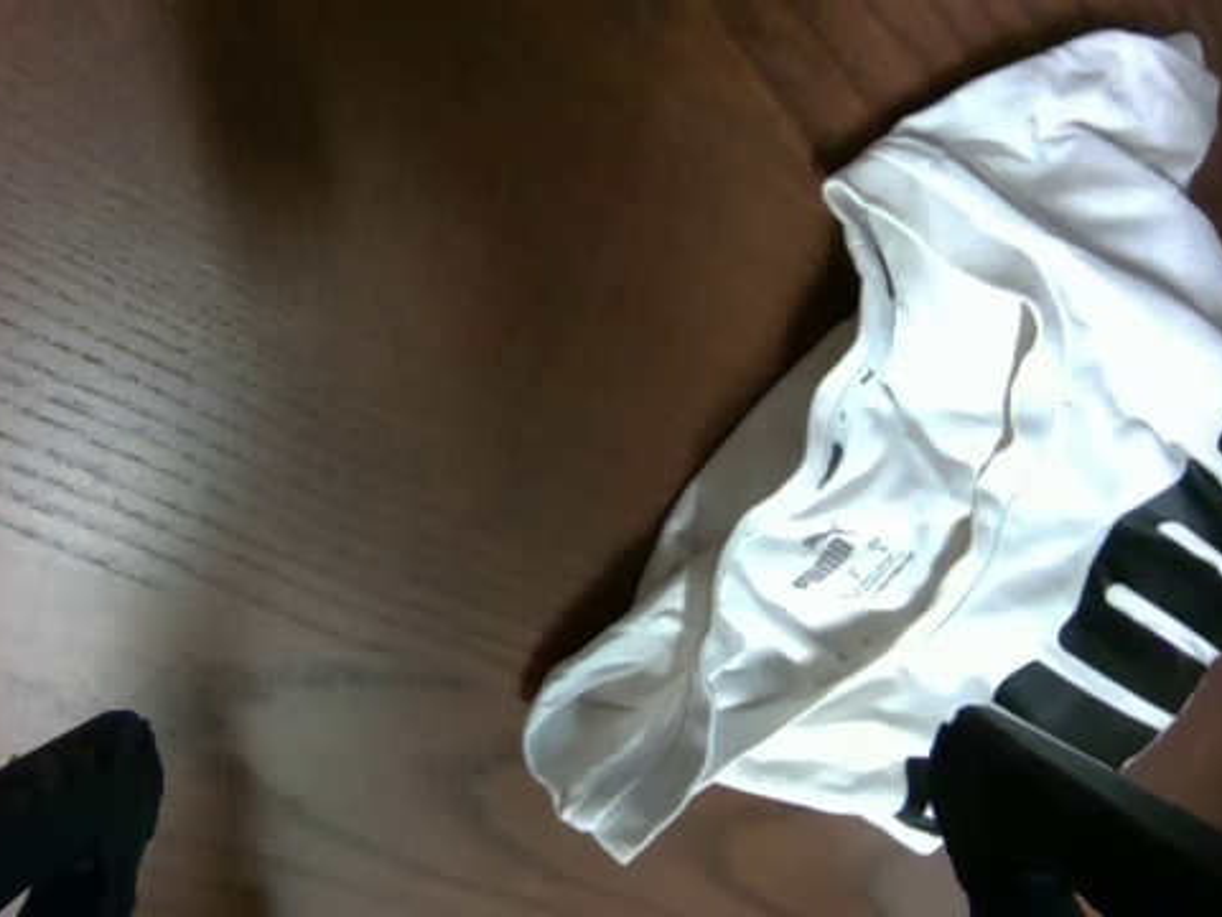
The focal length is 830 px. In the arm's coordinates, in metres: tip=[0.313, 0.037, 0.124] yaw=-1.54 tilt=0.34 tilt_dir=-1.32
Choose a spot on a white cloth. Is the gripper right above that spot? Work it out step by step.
White cloth: pixel (991, 523)
Spot straight below the gripper: (372, 400)
Error right in the picture ≈ 0.181 m
Error up in the picture ≈ -0.045 m
Picture right, in the arm's axes = (cos(yaw), sin(yaw)) = (cos(-1.54), sin(-1.54)) = (0.031, -1.000)
Picture up, in the arm's axes = (-sin(yaw), cos(yaw)) = (1.000, 0.031)
Move = error right · picture right + error up · picture up = 0.181 · (0.031, -1.000) + (-0.045) · (1.000, 0.031) = (-0.039, -0.182) m
Goal = tip + move = (0.313, 0.037) + (-0.039, -0.182) = (0.274, -0.145) m
Length of the move = √((-0.039)² + (-0.182)²) = 0.186 m
Lined up (within 0.02 m)? 0.186 ≥ 0.02, so no
